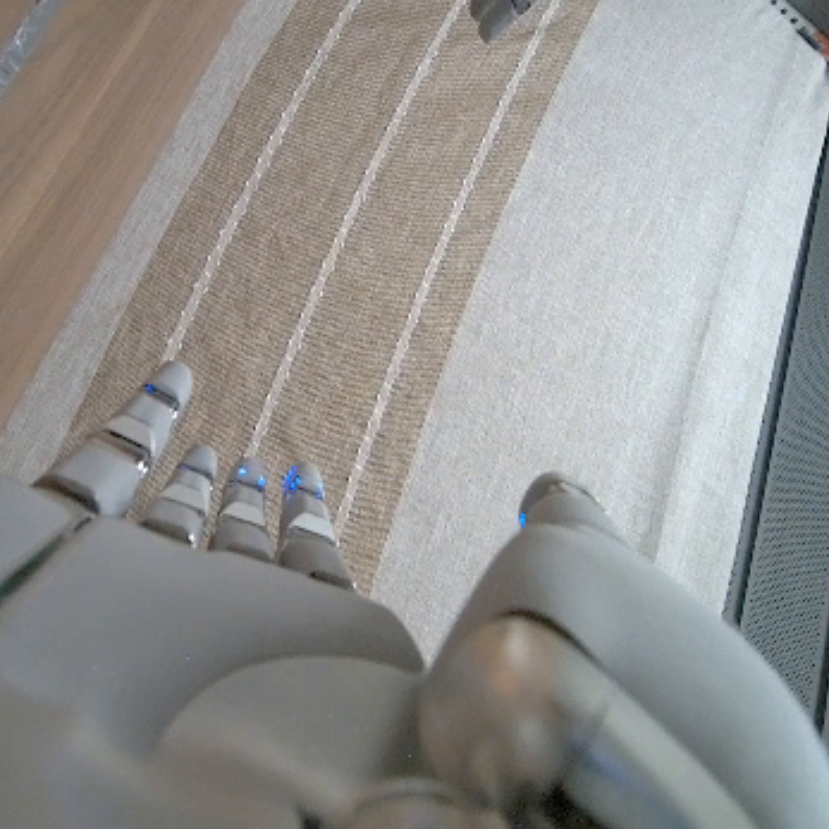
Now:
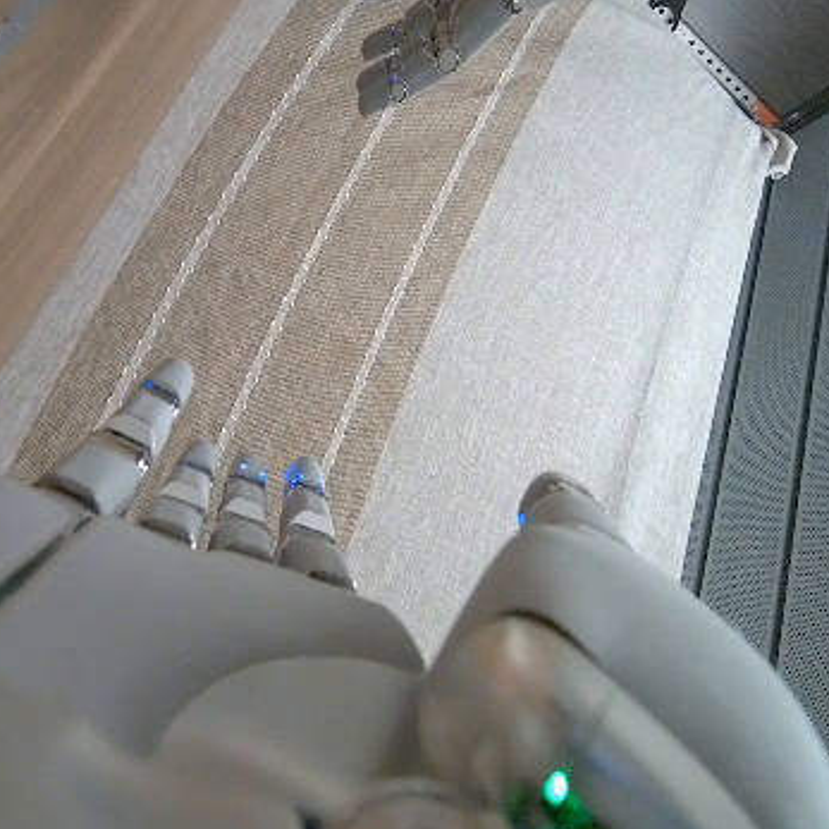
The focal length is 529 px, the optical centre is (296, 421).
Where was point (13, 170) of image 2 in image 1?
[60, 138]
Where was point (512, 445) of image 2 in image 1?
[560, 405]
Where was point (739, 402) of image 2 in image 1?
[795, 357]
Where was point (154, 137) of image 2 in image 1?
[188, 103]
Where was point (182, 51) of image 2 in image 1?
[214, 11]
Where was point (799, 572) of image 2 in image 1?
out of view
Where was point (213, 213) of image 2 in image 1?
[250, 179]
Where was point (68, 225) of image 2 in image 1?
[110, 196]
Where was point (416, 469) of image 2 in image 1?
[463, 431]
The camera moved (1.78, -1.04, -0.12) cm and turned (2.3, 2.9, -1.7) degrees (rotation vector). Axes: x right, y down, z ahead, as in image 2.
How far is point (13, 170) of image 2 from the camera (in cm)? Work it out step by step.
Match in image 1: (60, 138)
Lens distortion: small, but non-square pixels can throw off triangulation
Depth ≈ 33.2 cm
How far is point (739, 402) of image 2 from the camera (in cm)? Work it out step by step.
Match in image 1: (795, 357)
Lens distortion: small
With the camera's turn undone = (795, 357) rotated by (-2.3, -2.9, 1.7) degrees = (746, 395)
Parallax in x = 746 - 739 = 7 px, too small to triangulate
Depth ≈ 134.6 cm
